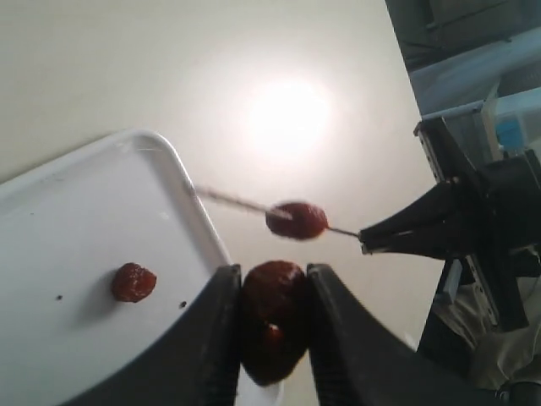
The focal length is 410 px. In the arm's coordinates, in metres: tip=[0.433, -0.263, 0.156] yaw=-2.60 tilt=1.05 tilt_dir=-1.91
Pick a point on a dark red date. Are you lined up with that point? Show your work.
Dark red date: at (272, 318)
Where the gripper would land if lowered straight down: (12, 288)
Gap right in the picture: about -0.017 m (measured parallel to the ground, though from here the point appears right of the landing spot)
Gap up in the picture: about -0.005 m
Picture right, in the arm's axes = (cos(yaw), sin(yaw)) = (cos(-2.60), sin(-2.60)) = (-0.857, -0.516)
Picture up, in the arm's axes = (-sin(yaw), cos(yaw)) = (0.516, -0.857)
Move = gap right * picture right + gap up * picture up = -0.017 * (-0.857, -0.516) + (-0.005) * (0.516, -0.857) = (0.012, 0.013) m
New position = tip + move = (0.433, -0.263) + (0.012, 0.013) = (0.445, -0.250) m
Distance to move = sqrt(0.012^2 + 0.013^2) = 0.018 m
Lined up (within 0.02 m)? 0.018 < 0.02, so yes
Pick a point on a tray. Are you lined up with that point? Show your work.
Tray: at (84, 219)
Where the gripper would land if lowered straight down: (12, 288)
Gap right in the picture: about 0.036 m
Gap up in the picture: about 0.040 m
Picture right, in the arm's axes = (cos(yaw), sin(yaw)) = (cos(-2.60), sin(-2.60)) = (-0.857, -0.516)
Picture up, in the arm's axes = (-sin(yaw), cos(yaw)) = (0.516, -0.857)
Move = gap right * picture right + gap up * picture up = 0.036 * (-0.857, -0.516) + 0.040 * (0.516, -0.857) = (-0.010, -0.053) m
New position = tip + move = (0.433, -0.263) + (-0.010, -0.053) = (0.423, -0.316) m
Distance to move = sqrt((-0.010)^2 + (-0.053)^2) = 0.054 m
Lined up (within 0.02 m)? 0.054 >= 0.02, so no
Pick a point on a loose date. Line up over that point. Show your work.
Loose date: at (134, 282)
Where the gripper would land if lowered straight down: (12, 288)
Gap right in the picture: about 0.060 m
Gap up in the picture: about 0.003 m
Picture right, in the arm's axes = (cos(yaw), sin(yaw)) = (cos(-2.60), sin(-2.60)) = (-0.857, -0.516)
Picture up, in the arm's axes = (-sin(yaw), cos(yaw)) = (0.516, -0.857)
Move = gap right * picture right + gap up * picture up = 0.060 * (-0.857, -0.516) + 0.003 * (0.516, -0.857) = (-0.050, -0.034) m
New position = tip + move = (0.433, -0.263) + (-0.050, -0.034) = (0.383, -0.297) m
Distance to move = sqrt((-0.050)^2 + (-0.034)^2) = 0.060 m
Already lined up (within 0.02 m)? 0.060 >= 0.02, so no
